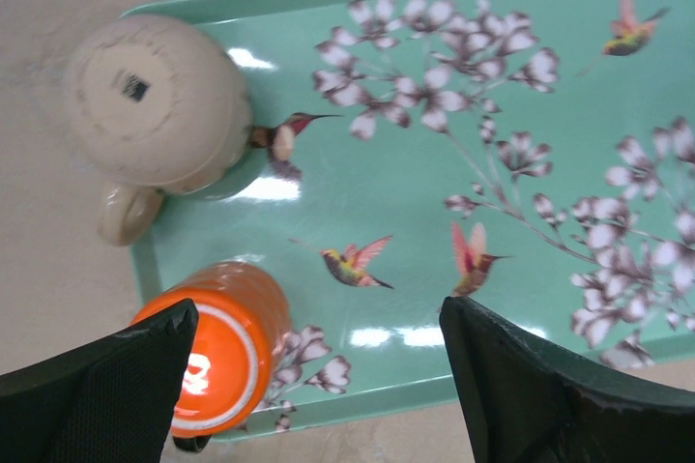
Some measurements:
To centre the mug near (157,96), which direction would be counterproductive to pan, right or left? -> right
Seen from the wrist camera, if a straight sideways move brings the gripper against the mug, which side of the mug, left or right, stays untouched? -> left
